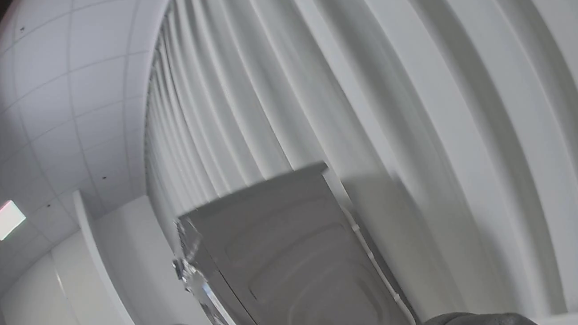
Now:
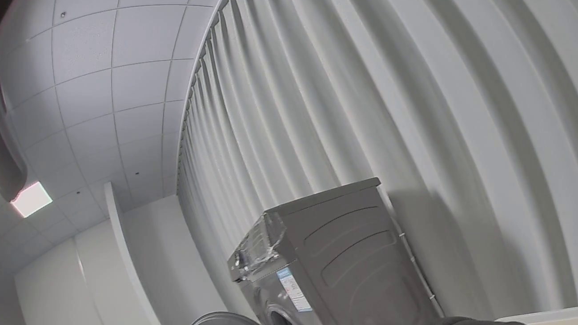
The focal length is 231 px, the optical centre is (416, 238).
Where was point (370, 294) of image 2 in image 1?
[315, 304]
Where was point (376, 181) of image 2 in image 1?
[322, 168]
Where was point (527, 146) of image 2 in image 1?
[500, 116]
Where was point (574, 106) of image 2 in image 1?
[554, 67]
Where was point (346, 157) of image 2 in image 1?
[298, 144]
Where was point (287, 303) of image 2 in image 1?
[223, 319]
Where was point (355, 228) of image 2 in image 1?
[294, 226]
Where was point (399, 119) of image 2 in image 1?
[350, 95]
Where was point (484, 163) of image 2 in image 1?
[449, 140]
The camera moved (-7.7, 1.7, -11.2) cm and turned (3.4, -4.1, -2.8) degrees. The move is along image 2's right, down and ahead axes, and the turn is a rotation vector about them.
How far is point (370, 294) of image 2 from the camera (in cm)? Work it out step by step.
Same point in image 1: (315, 304)
Lens distortion: too large to triangulate
Estimated depth ≈ 60.5 cm
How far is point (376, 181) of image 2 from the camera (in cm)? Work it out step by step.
Same point in image 1: (322, 168)
Lens distortion: too large to triangulate
Estimated depth ≈ 75.1 cm
